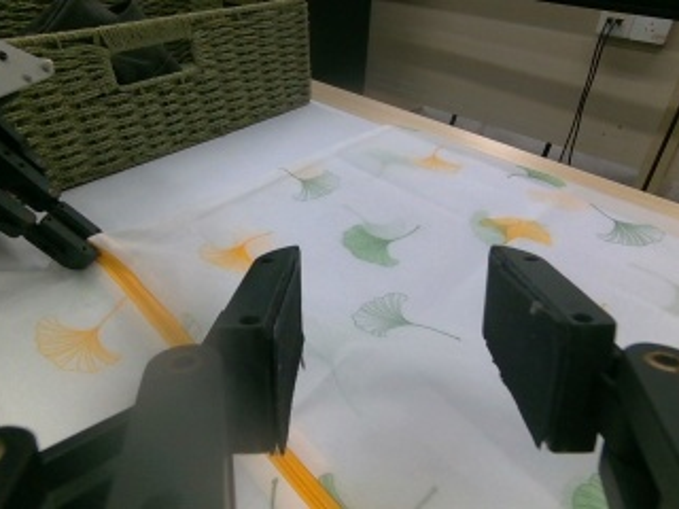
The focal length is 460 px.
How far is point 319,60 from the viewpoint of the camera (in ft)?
4.809

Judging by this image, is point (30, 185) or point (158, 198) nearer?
point (30, 185)

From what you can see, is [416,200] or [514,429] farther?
[416,200]

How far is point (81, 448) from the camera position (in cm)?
6.1

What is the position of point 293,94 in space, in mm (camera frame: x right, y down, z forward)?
(-54, -191, 550)

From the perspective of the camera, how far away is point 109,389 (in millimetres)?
238

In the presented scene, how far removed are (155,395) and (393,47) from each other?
1750 millimetres

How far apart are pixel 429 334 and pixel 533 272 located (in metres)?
0.189

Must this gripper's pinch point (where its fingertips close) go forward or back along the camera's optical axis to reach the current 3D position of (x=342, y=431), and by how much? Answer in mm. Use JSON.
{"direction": "forward", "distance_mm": 107}

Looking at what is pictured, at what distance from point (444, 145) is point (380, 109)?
4.82 inches

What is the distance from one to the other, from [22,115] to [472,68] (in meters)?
1.367

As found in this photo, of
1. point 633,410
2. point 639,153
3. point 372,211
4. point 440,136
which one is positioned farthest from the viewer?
point 639,153

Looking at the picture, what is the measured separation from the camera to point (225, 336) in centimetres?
7.3

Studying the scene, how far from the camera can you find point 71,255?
0.307m

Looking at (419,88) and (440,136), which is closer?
(440,136)

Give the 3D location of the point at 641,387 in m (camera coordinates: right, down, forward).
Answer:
(0.040, 0.017, 0.059)

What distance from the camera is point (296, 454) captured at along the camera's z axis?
21.0cm

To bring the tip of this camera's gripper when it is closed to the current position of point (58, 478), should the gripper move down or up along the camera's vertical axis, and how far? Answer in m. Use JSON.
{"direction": "down", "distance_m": 0.022}

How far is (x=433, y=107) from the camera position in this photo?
161.6 centimetres

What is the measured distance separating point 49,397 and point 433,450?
0.629 ft

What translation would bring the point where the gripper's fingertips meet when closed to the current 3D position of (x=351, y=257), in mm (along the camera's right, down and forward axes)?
(-4, -4, 215)

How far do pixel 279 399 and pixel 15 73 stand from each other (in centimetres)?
28.2

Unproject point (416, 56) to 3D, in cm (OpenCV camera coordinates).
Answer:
(26.7, -68.3, 157.4)

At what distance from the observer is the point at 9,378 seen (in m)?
0.246

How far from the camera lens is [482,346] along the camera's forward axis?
26.1 cm

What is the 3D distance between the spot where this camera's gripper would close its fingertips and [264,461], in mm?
136

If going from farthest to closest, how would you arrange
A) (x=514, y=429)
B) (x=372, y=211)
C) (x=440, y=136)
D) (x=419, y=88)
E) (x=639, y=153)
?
1. (x=419, y=88)
2. (x=639, y=153)
3. (x=440, y=136)
4. (x=372, y=211)
5. (x=514, y=429)
